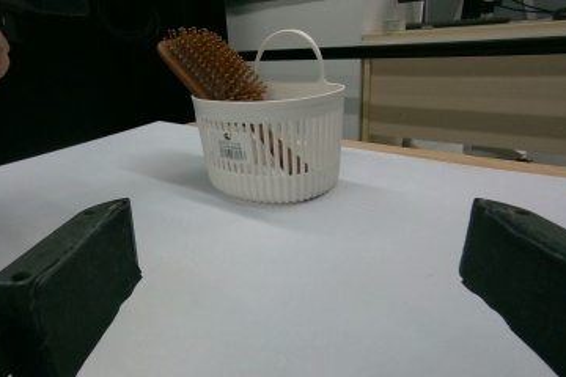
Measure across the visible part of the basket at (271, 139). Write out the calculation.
Real span ≈ 14.3 cm
Edge pixels: (199, 134), (341, 105)
Span in pixels = √((341 - 199)² + (134 - 105)²) = 145 px
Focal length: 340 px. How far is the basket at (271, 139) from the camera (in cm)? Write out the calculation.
Distance = focal length · real span / span in pixels = 340 · 14.3 / 145 = 33.5 cm
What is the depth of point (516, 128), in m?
1.21
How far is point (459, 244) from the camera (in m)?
0.26
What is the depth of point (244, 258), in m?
0.26
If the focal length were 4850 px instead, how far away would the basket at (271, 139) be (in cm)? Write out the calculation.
Distance = focal length · real span / span in pixels = 4850 · 14.3 / 145 = 478.3 cm
